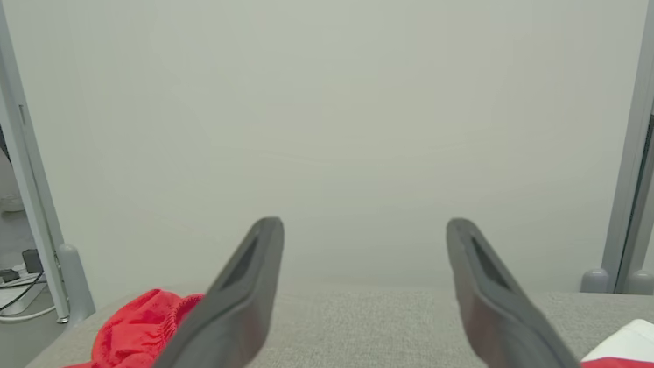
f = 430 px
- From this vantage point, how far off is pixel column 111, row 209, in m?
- 0.831 meters
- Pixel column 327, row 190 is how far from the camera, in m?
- 0.712 meters
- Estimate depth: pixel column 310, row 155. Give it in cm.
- 70.1 centimeters
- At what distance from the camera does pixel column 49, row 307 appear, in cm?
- 112.3 centimeters
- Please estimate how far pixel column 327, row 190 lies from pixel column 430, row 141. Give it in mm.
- 185 millimeters
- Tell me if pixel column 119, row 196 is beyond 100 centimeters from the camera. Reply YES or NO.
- NO
